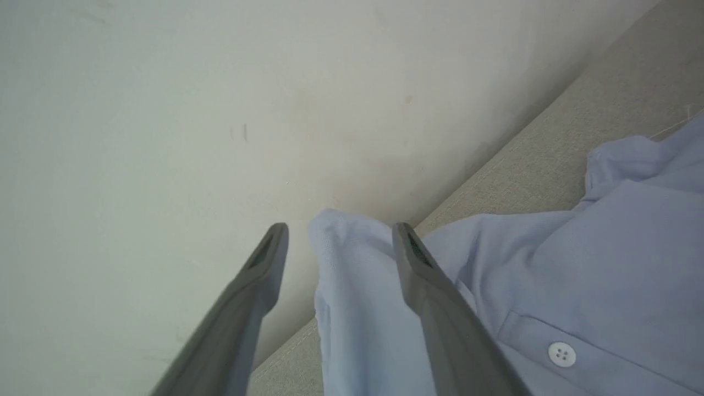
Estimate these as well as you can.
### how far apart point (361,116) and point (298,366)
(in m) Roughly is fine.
About 0.22 m apart.

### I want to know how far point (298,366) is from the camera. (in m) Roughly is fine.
I'd estimate 0.22 m.

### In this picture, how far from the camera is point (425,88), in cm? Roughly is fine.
Looks like 27 cm.

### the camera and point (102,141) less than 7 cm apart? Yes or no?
No.

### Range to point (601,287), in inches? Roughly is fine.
Maybe 6 in.

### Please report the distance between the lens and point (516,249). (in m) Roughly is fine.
0.21 m, roughly.

